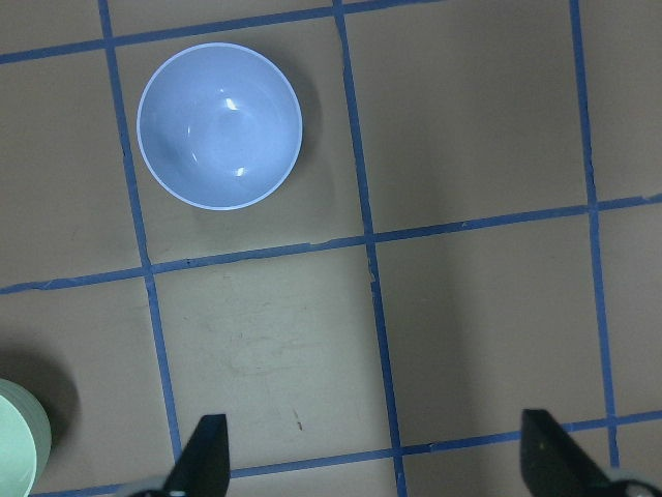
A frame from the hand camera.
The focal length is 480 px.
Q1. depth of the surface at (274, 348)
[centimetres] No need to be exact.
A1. 52 cm, roughly.

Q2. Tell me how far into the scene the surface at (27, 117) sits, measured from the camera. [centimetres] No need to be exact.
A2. Depth: 50 cm.

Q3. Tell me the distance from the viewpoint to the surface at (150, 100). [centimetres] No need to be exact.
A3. Around 44 cm.

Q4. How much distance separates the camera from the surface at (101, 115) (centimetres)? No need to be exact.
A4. Around 50 cm.

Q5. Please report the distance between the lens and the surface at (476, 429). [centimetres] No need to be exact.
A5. Roughly 53 cm.

